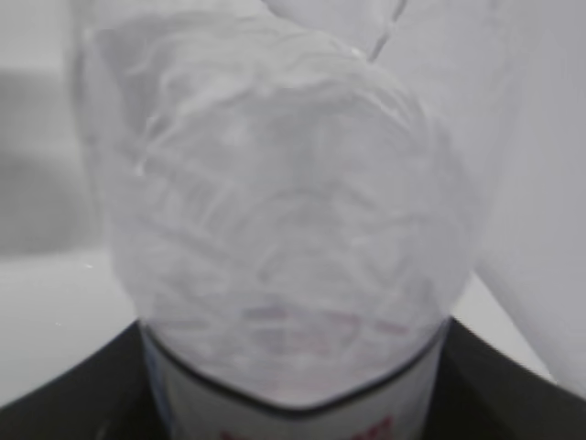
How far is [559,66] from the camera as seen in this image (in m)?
0.30

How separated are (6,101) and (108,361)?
272 millimetres

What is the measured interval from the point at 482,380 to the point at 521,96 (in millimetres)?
300

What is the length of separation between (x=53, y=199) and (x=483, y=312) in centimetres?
30.7

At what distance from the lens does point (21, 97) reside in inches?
11.56

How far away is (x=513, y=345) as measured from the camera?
33.5 centimetres

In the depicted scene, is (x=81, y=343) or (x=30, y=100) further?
(x=30, y=100)

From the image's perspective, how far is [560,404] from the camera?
63 mm

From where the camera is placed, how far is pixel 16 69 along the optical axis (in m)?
0.31

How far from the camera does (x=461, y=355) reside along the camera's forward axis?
0.255ft

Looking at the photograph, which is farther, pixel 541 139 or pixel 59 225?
pixel 541 139

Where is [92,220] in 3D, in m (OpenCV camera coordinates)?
(-0.113, 0.010, 0.251)

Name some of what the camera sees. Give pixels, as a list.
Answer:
- bottle (275, 211)

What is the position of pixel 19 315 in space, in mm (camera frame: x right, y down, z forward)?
(-122, 50, 200)

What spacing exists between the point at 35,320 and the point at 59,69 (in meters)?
0.20

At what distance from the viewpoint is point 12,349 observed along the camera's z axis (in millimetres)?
189

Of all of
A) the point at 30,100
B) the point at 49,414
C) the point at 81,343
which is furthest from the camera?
the point at 30,100

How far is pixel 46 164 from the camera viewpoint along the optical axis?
26.4cm
